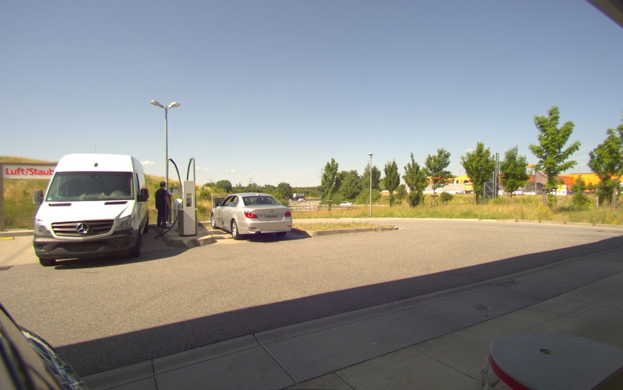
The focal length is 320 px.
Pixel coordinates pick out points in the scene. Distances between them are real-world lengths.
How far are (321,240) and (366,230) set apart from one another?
3049mm

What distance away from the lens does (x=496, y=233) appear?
37.6ft

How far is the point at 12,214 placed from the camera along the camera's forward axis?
89.6 ft

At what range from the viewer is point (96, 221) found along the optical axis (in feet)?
22.5

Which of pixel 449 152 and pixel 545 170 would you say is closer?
pixel 545 170

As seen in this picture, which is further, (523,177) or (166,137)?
(523,177)

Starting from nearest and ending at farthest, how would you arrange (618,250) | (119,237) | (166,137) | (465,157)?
1. (119,237)
2. (618,250)
3. (166,137)
4. (465,157)

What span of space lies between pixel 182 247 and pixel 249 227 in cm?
194

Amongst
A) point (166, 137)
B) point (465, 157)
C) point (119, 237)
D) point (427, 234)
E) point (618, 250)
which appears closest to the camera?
point (119, 237)

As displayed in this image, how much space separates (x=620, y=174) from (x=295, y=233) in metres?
21.6

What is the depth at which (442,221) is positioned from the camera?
59.4ft

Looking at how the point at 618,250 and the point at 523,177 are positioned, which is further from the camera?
the point at 523,177

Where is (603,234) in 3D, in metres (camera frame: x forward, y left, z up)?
(10.65, -9.76, -1.31)

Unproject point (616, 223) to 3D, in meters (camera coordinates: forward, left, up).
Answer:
(13.88, -13.27, -1.24)

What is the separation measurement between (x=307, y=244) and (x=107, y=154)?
585cm

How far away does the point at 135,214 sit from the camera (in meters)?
7.59

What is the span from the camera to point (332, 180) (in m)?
31.9

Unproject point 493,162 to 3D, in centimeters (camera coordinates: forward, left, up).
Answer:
(2605, -1501, 247)

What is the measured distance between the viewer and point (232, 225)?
10.7 m

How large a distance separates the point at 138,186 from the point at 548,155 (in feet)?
74.0

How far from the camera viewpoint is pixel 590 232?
36.8ft

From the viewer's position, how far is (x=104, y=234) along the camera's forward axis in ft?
22.6

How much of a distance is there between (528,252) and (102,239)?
9.57 m
